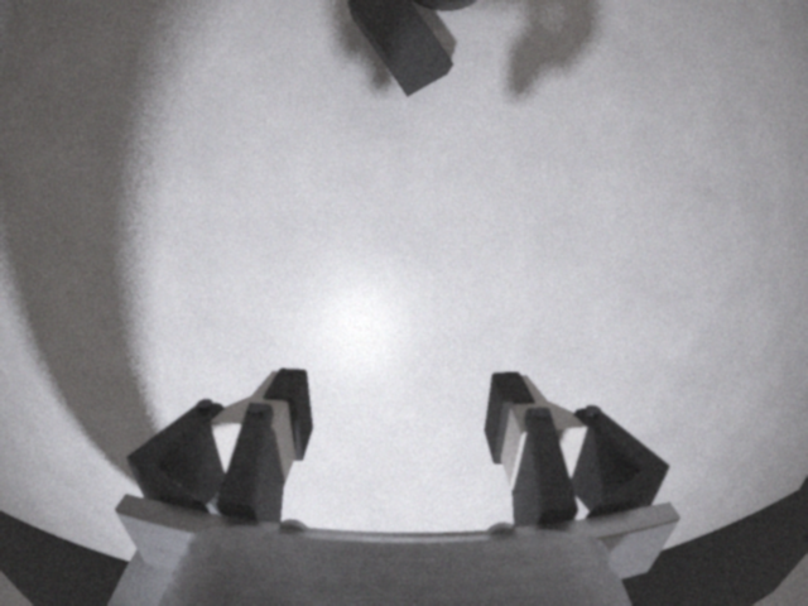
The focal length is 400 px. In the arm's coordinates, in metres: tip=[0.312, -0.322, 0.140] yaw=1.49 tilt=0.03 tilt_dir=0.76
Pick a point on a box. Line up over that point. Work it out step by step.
Box: pixel (402, 42)
Going straight down, the gripper lands at: (396, 261)
Offset right in the image ~ 0.001 m
Offset up in the image ~ 0.152 m
Image right, in the arm's axes = (cos(yaw), sin(yaw)) = (cos(1.49), sin(1.49)) = (0.081, 0.997)
Image up, in the arm's axes = (-sin(yaw), cos(yaw)) = (-0.997, 0.081)
Move = offset right * image right + offset up * image up = 0.001 * (0.081, 0.997) + 0.152 * (-0.997, 0.081) = (-0.151, 0.013) m
Target = tip + move = (0.312, -0.322) + (-0.151, 0.013) = (0.161, -0.309) m
Length of the move = sqrt((-0.151)**2 + 0.013**2) = 0.152 m
Already lined up (within 0.02 m)? 0.152 >= 0.02, so no
